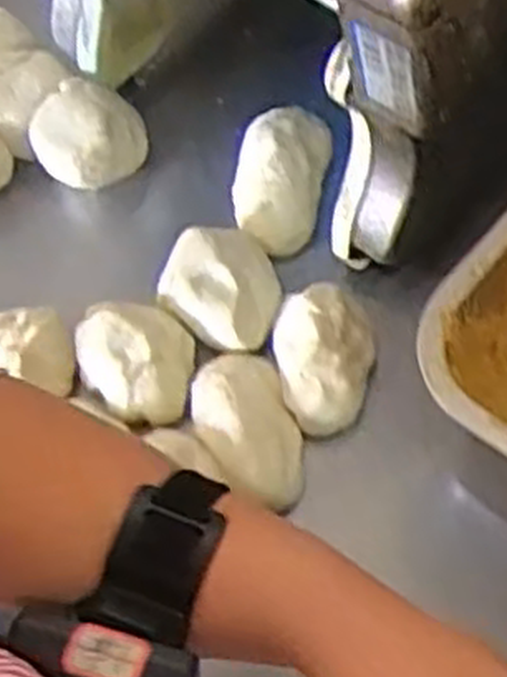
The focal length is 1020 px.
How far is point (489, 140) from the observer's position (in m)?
0.73

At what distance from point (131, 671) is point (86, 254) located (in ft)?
1.35

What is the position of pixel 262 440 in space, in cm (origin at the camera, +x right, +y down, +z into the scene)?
(0.6, 6.1, 60.6)

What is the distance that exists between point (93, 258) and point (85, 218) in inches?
1.05

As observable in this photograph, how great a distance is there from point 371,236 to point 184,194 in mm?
159

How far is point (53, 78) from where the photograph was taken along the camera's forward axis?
2.332ft

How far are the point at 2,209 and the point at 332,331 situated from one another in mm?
251

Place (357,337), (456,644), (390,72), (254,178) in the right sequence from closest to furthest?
(456,644)
(390,72)
(357,337)
(254,178)

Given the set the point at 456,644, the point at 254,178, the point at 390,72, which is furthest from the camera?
the point at 254,178

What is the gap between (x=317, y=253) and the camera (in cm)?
69.3

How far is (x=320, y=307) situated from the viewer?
0.64m

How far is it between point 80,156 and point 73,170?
0.01m

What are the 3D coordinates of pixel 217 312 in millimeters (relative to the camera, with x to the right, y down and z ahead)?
(-21, -14, 637)

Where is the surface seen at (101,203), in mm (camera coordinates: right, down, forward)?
(-98, -86, 711)

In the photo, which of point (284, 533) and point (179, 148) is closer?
point (284, 533)

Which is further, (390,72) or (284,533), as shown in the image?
(390,72)

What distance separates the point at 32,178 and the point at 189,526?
41.0 cm

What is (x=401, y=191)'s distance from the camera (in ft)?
1.96

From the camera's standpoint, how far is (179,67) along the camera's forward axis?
0.81 m

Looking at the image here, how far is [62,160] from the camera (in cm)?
70.1

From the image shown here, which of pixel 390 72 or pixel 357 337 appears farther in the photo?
pixel 357 337

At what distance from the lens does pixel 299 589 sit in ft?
1.18

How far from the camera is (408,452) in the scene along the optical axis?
0.64 metres
